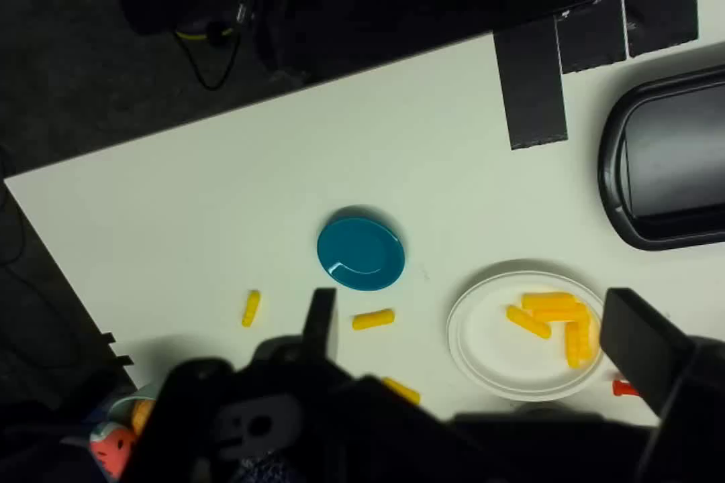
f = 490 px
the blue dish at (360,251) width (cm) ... 10.0
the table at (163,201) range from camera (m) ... 0.581
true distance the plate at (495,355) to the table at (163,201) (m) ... 0.432
